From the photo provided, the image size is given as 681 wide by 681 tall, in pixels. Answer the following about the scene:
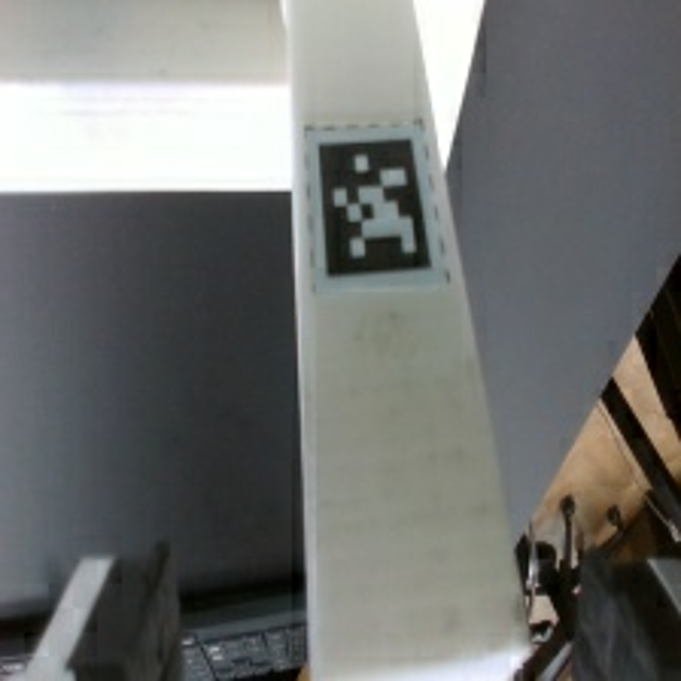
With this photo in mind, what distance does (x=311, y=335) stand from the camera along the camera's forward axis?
84 millimetres

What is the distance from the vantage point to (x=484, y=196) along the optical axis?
0.777 ft

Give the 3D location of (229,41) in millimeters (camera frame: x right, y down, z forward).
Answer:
(-38, -55, 159)

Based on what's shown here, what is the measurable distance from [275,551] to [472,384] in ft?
1.204

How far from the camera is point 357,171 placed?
98mm

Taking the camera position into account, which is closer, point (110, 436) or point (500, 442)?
point (110, 436)

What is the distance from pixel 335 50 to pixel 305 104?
0.042ft

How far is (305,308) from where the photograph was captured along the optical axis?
0.086m

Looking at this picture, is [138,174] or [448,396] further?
[138,174]

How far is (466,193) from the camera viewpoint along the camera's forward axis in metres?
0.234

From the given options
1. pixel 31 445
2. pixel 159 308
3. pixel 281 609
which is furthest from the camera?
pixel 281 609

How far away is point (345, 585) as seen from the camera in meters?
0.070

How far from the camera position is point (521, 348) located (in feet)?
1.012

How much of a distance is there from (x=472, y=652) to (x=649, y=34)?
19.7 cm

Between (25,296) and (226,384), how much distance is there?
104 mm

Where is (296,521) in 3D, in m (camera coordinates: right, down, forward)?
(-0.041, 0.087, 0.398)

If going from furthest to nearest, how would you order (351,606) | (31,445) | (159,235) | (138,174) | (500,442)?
(500,442)
(31,445)
(159,235)
(138,174)
(351,606)

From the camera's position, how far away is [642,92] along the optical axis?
0.710 feet

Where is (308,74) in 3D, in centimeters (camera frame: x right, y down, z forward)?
(-0.8, -3.3, 10.8)

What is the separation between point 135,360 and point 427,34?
193 mm

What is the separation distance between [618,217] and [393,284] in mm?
219

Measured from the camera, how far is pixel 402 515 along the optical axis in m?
0.074
